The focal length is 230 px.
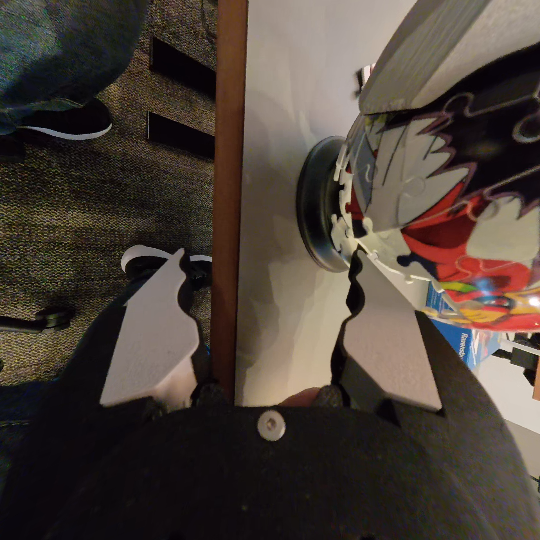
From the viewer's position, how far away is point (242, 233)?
11.3 centimetres

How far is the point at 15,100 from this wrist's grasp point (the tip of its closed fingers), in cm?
22.4

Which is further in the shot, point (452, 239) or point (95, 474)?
point (452, 239)

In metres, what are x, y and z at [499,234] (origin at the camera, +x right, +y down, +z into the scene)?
(0.061, -0.009, 0.060)

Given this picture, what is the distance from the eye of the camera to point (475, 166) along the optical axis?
60 millimetres

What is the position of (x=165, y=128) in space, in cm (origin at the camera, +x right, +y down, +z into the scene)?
(-31.3, -42.4, 67.8)

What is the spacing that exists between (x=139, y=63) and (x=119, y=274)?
59.8cm

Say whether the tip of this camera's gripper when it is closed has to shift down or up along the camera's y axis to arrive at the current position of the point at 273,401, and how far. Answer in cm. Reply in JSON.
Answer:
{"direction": "down", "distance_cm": 9.6}

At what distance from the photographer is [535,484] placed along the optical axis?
2.788m

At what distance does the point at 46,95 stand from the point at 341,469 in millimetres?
301

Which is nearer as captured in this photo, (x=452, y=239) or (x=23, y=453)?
(x=23, y=453)

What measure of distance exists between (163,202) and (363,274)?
0.745 m

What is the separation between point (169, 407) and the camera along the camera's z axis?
2.54 inches

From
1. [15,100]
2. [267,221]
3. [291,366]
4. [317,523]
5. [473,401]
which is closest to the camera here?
[317,523]

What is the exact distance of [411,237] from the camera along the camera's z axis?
0.255ft

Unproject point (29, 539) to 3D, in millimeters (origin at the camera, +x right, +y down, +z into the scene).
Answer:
(-41, 46, 38)

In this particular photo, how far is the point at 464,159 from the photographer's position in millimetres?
62

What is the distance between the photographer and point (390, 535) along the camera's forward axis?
0.037m

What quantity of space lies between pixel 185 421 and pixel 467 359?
32.0 cm

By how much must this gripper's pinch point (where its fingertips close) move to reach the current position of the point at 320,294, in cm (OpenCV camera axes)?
(3.5, 3.2, 0.4)

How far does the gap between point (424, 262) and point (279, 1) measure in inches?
5.61

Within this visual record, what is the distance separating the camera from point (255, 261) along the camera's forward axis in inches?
4.73

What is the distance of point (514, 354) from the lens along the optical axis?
1.346m

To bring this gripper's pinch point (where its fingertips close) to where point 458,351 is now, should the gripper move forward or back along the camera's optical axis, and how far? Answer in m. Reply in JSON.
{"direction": "forward", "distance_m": 0.106}

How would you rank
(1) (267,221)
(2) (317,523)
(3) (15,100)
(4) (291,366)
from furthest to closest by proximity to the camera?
(3) (15,100) → (4) (291,366) → (1) (267,221) → (2) (317,523)

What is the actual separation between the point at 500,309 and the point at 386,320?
3.4cm
